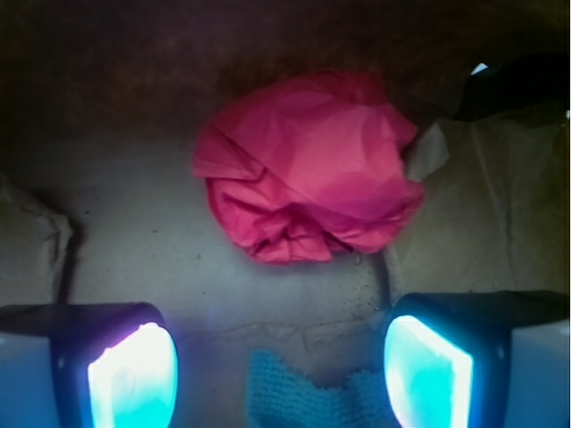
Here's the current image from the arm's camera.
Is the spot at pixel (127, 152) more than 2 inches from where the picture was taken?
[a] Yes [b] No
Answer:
[a] Yes
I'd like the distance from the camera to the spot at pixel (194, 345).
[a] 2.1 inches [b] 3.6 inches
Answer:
[b] 3.6 inches
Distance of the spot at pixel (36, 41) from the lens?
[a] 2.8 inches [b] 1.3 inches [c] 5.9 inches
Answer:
[a] 2.8 inches
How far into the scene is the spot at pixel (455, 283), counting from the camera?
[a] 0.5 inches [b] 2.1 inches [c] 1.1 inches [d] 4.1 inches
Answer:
[d] 4.1 inches
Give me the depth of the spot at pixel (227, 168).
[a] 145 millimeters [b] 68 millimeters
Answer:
[b] 68 millimeters
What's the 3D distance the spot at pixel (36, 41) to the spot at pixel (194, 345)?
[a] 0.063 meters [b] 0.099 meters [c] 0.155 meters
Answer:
[b] 0.099 meters
